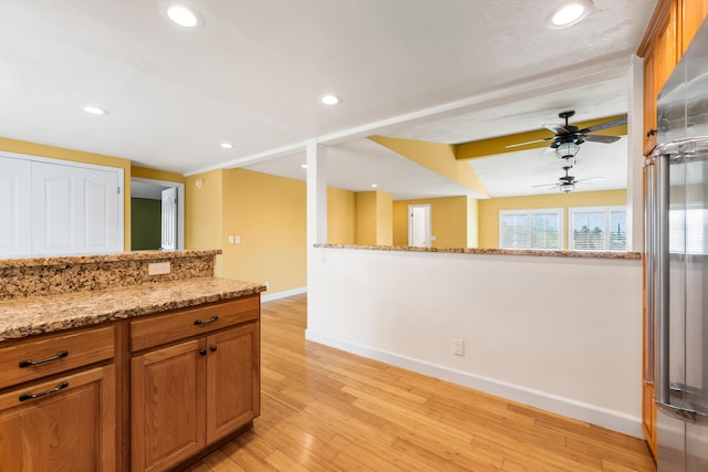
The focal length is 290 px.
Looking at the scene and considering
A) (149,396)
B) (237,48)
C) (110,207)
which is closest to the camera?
(149,396)

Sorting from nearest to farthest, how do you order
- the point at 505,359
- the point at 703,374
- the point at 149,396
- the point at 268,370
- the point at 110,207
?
1. the point at 703,374
2. the point at 149,396
3. the point at 505,359
4. the point at 268,370
5. the point at 110,207

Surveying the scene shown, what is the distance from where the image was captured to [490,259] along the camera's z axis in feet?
7.25

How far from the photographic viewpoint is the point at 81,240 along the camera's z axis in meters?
3.77

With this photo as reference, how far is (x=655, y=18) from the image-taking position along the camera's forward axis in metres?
1.41

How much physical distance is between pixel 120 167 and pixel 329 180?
3.24 metres

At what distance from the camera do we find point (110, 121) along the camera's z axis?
2814mm

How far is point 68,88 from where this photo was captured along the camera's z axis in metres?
2.19

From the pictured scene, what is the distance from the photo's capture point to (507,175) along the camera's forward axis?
5.88m

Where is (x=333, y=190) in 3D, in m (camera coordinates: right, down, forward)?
(-0.47, -1.03, 6.61)

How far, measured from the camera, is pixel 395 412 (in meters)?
1.97

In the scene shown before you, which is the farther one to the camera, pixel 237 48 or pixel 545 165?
pixel 545 165

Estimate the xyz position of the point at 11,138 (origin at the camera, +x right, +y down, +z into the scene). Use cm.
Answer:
(-388, -110, 329)

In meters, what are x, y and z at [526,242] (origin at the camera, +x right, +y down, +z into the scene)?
(5.07, 0.20, 8.56)

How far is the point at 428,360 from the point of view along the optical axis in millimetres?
2510

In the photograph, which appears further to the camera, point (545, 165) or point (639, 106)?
point (545, 165)

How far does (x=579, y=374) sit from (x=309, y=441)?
5.79ft

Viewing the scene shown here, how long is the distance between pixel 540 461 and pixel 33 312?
246 cm

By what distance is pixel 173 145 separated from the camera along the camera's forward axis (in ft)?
11.8

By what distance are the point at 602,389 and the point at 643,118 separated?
1654mm

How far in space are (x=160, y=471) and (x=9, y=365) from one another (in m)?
0.80

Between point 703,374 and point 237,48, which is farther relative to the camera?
point 237,48

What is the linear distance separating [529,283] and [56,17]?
3128 mm
